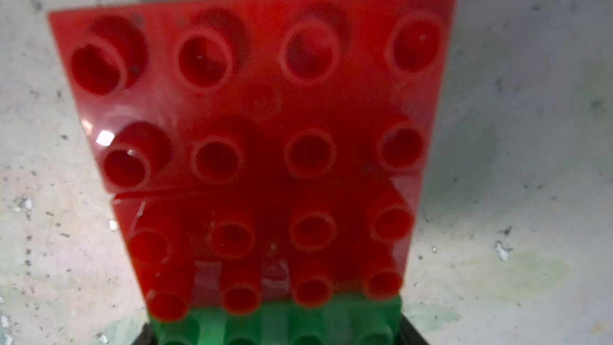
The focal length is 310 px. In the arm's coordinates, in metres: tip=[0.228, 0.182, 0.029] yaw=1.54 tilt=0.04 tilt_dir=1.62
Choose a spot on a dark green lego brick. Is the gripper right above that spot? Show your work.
Dark green lego brick: pixel (293, 344)
Going straight down, the gripper lands at: (271, 323)
Gap right in the image ≈ 0.005 m
Gap up in the image ≈ 0.016 m, ignoring height (the point only appears below the landing spot because of the viewpoint)
Image right, in the arm's axes = (cos(yaw), sin(yaw)) = (cos(1.54), sin(1.54)) = (0.031, 1.000)
Image up, in the arm's axes = (-sin(yaw), cos(yaw)) = (-1.000, 0.031)
Move = gap right × image right + gap up × image up = 0.005 × (0.031, 1.000) + 0.016 × (-1.000, 0.031) = (-0.016, 0.005) m
New position = tip + move = (0.228, 0.182) + (-0.016, 0.005) = (0.212, 0.187) m
Distance to move = √((-0.016)² + 0.005²) = 0.017 m
Lined up (within 0.02 m)? 0.017 < 0.02, so yes
